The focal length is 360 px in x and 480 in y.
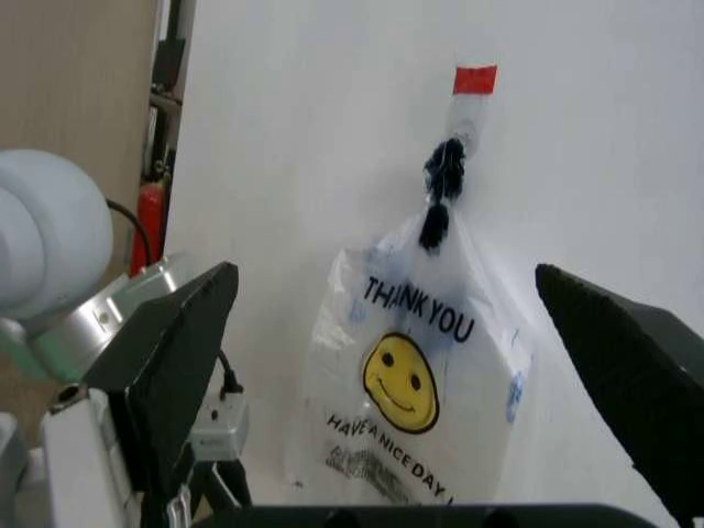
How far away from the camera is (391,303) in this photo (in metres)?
0.460

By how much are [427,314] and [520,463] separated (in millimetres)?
154

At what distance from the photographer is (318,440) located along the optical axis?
0.505 metres

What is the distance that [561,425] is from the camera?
358 mm

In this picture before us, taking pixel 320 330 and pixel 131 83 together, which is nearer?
pixel 320 330

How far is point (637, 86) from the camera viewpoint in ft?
1.074

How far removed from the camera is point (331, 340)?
487 mm

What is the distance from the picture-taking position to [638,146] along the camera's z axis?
325 millimetres

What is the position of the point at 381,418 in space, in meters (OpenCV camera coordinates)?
(0.043, 0.150, 0.471)

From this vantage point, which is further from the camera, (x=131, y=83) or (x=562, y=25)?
(x=131, y=83)

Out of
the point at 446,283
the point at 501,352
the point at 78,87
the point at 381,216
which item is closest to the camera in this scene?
the point at 501,352

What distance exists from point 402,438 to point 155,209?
0.871 m

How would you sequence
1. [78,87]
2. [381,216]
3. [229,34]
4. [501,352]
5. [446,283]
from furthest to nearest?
[78,87] → [229,34] → [381,216] → [446,283] → [501,352]

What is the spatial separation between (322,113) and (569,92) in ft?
1.171

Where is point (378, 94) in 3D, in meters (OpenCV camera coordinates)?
(0.045, -0.188, 0.517)

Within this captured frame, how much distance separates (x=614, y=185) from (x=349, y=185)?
1.091ft

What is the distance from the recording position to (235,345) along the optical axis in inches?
28.83

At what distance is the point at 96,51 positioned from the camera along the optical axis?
65.66 inches

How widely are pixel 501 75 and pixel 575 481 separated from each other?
1.092 feet

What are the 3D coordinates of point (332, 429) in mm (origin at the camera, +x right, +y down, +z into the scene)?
(-21, 169, 493)

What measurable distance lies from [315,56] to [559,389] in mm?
516

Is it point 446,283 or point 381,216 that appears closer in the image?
point 446,283

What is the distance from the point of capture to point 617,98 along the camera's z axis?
1.104 feet
